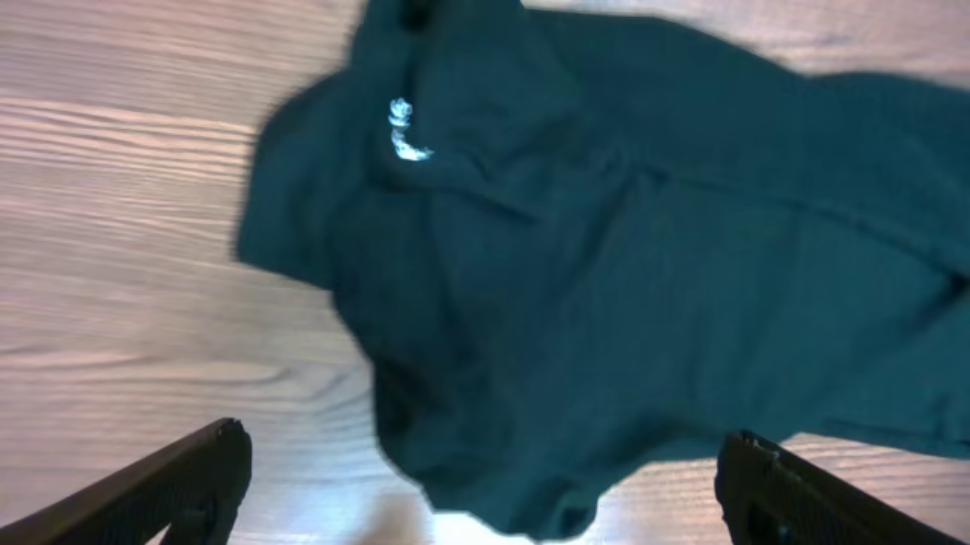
finger alignment to the small white logo at (413, 153)	41mm to the left and 11mm up
TCP approach distance the small white logo at (413, 153)	210mm
sideways move to the garment at (628, 227)	102mm to the right
the garment at (628, 227) forward distance from tips along the gripper's axis	263mm
